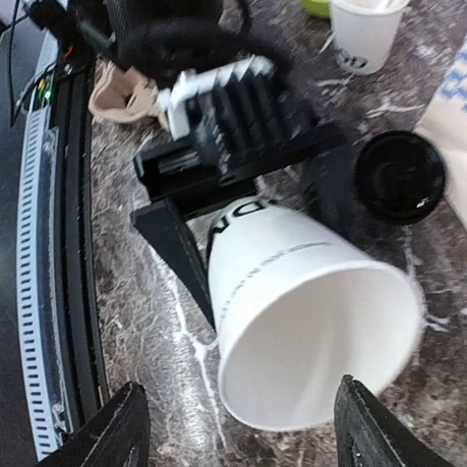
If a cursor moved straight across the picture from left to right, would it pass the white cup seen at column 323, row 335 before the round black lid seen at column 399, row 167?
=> yes
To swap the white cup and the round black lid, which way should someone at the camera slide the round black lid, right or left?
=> left
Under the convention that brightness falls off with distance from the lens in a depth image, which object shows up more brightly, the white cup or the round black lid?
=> the white cup
